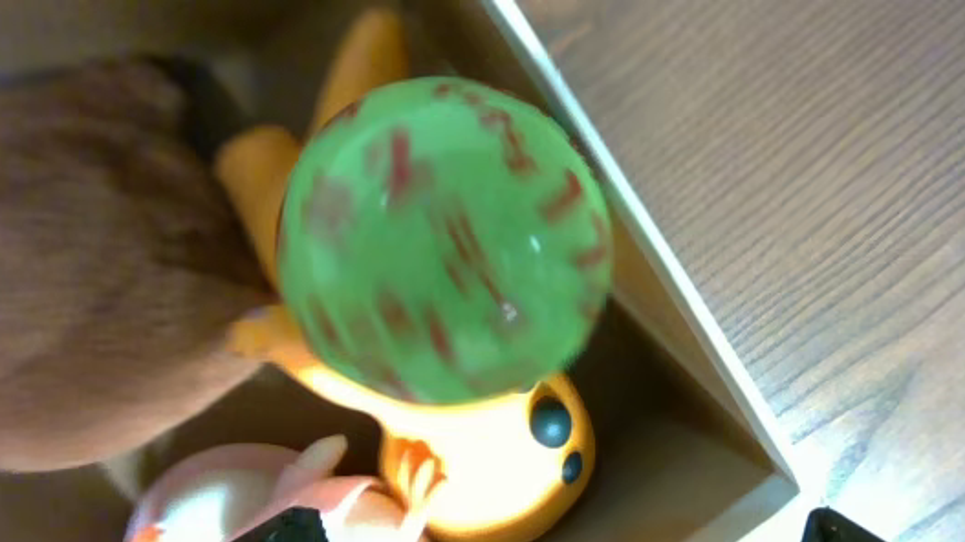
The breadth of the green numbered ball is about 0.058 m.
